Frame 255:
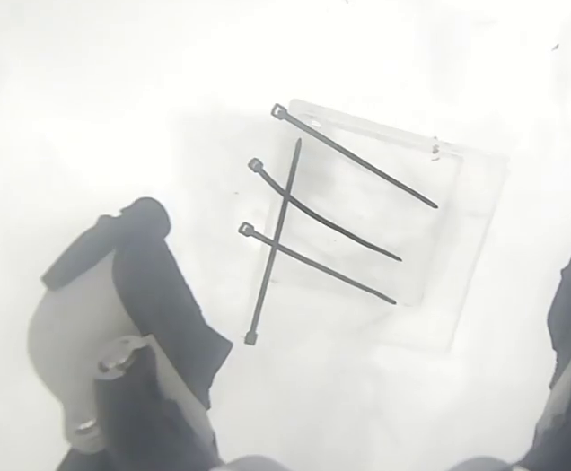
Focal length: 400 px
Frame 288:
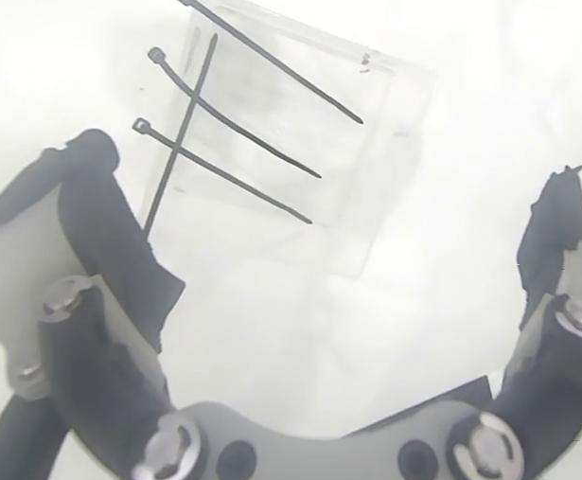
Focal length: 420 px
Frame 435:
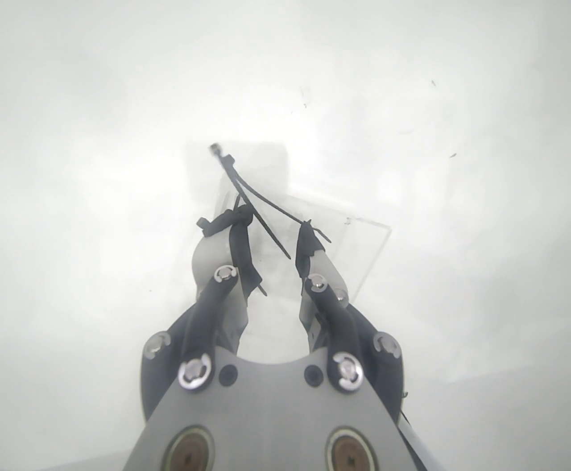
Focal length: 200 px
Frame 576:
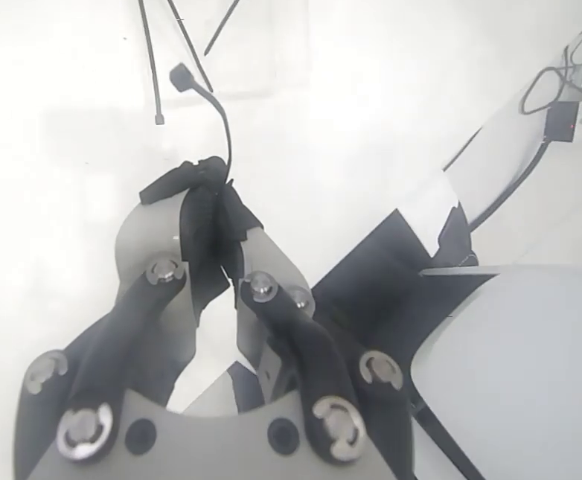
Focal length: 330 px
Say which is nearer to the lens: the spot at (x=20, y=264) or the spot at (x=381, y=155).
the spot at (x=20, y=264)
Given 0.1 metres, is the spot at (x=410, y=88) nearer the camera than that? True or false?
false
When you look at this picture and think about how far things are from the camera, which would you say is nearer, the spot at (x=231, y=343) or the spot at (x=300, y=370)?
the spot at (x=300, y=370)
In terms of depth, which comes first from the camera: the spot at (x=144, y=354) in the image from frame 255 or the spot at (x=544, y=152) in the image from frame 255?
the spot at (x=144, y=354) in the image from frame 255
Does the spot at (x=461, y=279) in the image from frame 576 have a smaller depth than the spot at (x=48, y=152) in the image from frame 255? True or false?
false
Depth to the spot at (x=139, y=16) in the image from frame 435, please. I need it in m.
~0.109 metres
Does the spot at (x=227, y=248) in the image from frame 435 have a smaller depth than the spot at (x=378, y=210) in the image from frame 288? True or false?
true
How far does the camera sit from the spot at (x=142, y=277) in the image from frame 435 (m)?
~0.165 metres
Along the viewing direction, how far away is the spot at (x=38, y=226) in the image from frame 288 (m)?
~0.095 metres
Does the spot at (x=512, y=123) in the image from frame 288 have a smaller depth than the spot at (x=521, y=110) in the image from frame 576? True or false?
true
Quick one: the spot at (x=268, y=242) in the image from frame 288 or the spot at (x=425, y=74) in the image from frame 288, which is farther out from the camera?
the spot at (x=268, y=242) in the image from frame 288
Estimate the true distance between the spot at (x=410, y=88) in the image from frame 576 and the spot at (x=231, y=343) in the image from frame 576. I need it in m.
~0.246 metres
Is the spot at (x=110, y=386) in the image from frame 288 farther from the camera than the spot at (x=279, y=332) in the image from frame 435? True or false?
false
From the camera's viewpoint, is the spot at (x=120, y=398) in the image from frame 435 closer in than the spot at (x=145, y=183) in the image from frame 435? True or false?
false
